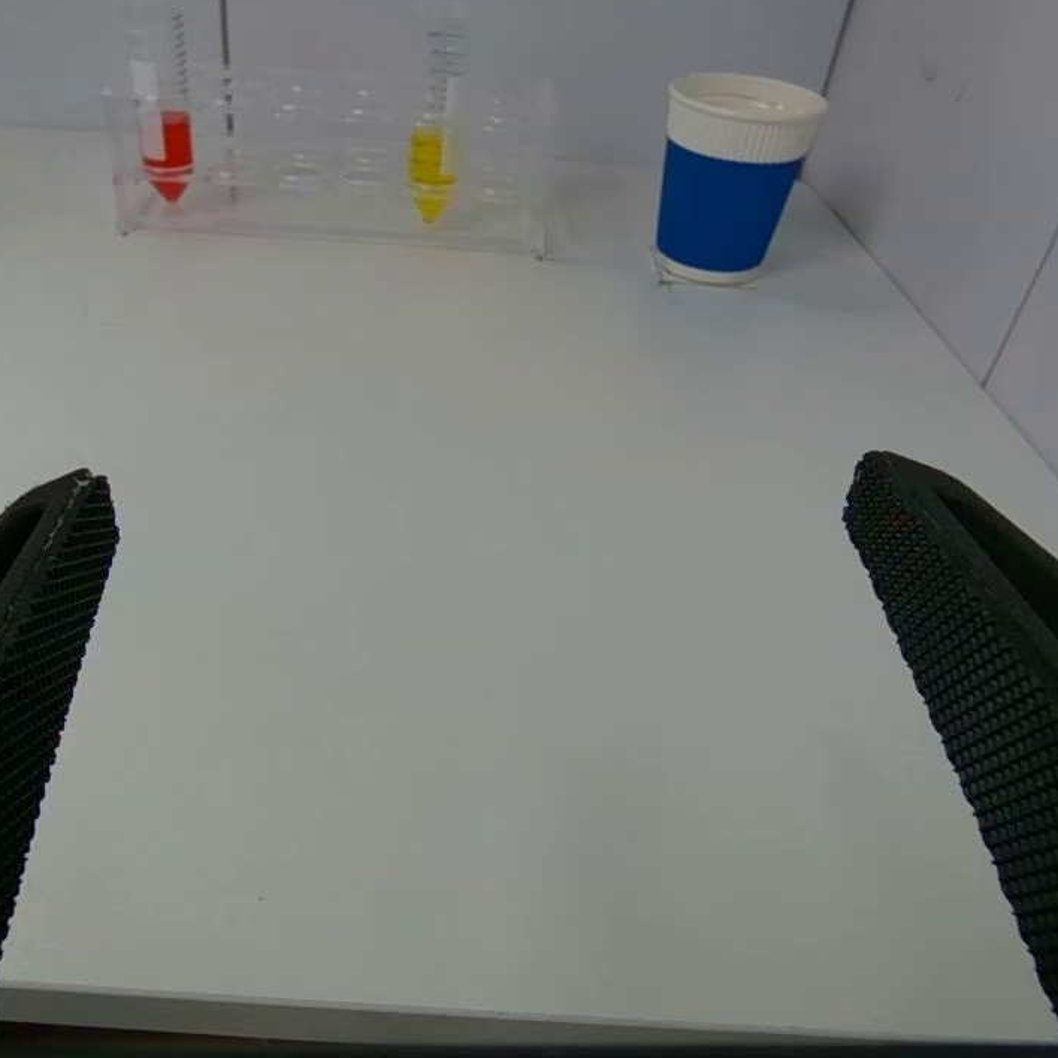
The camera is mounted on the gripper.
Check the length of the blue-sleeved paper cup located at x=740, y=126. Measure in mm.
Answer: ~109 mm.
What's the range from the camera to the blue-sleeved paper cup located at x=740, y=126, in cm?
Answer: ~46 cm.
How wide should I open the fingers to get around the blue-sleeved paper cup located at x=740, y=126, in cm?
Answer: ~6 cm.
